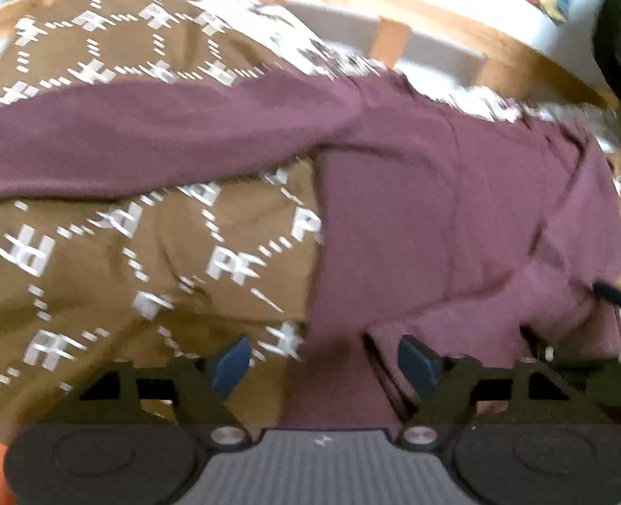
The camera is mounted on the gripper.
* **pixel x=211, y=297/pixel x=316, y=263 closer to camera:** pixel x=211, y=297
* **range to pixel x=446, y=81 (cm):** 46.5
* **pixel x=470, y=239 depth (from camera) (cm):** 27.0
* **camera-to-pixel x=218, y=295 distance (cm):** 20.2
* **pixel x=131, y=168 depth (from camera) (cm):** 20.6
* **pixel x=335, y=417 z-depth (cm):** 16.9
